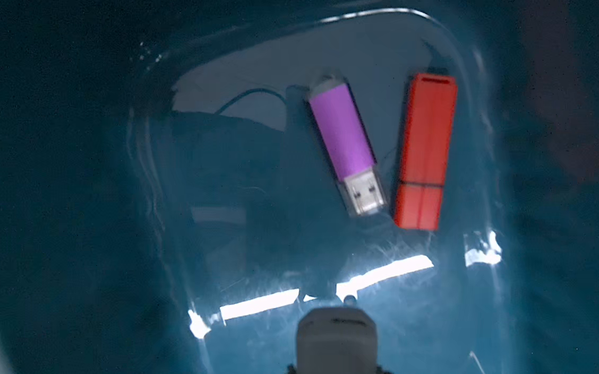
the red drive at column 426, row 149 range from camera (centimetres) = 12.7
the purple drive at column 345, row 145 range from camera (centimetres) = 12.9
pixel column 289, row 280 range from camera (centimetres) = 14.4
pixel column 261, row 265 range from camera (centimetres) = 14.3
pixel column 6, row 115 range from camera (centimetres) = 9.0
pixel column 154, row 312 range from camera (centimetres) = 14.1
